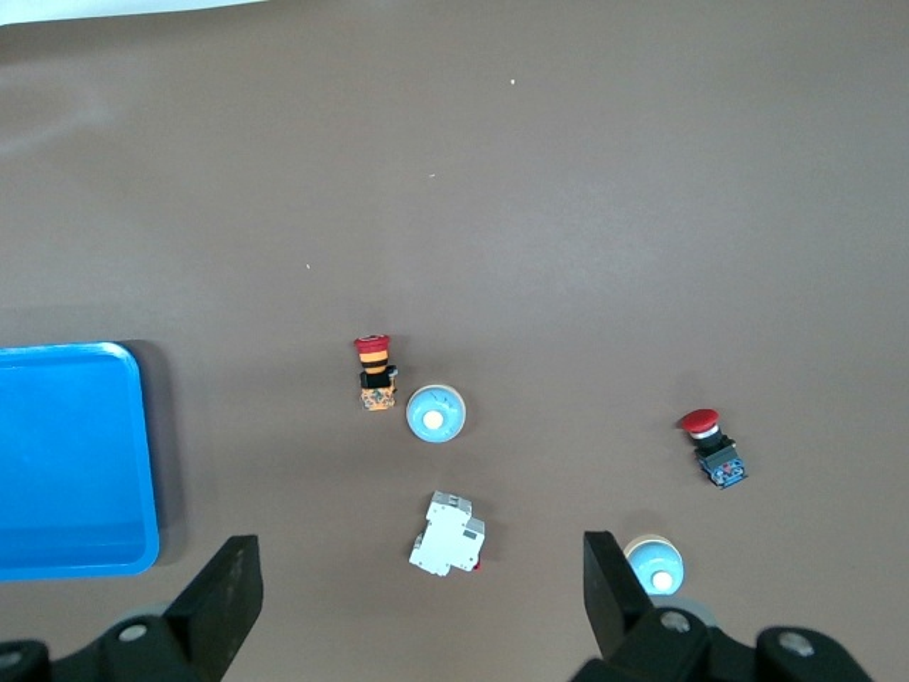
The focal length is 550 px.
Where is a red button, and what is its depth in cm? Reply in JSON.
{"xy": [702, 419], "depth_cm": 57.1}
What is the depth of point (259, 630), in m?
0.65
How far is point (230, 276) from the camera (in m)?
0.61
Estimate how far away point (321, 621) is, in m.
0.64
